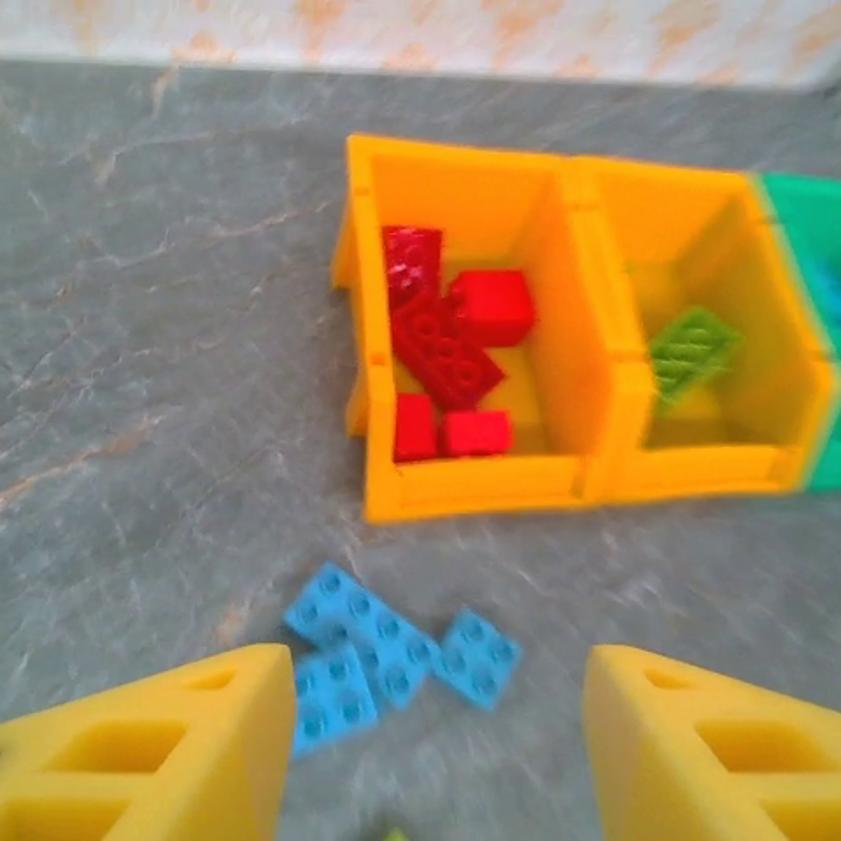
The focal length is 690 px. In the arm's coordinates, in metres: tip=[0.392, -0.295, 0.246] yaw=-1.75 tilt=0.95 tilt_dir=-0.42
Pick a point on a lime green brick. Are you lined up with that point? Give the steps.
Lime green brick: pixel (692, 351)
Where the gripper would land if lowered straight down: (279, 735)
Offset right in the image ≈ 0.206 m
Offset up in the image ≈ 0.196 m
Image right, in the arm's axes = (cos(yaw), sin(yaw)) = (cos(-1.75), sin(-1.75)) = (-0.178, -0.984)
Image up, in the arm's axes = (-sin(yaw), cos(yaw)) = (0.984, -0.178)
Move = offset right × image right + offset up × image up = 0.206 × (-0.178, -0.984) + 0.196 × (0.984, -0.178) = (0.156, -0.238) m
Goal = tip + move = (0.392, -0.295) + (0.156, -0.238) = (0.548, -0.533) m
Distance to move = √(0.156² + (-0.238)²) = 0.285 m
Lined up (within 0.02 m)? 0.285 ≥ 0.02, so no
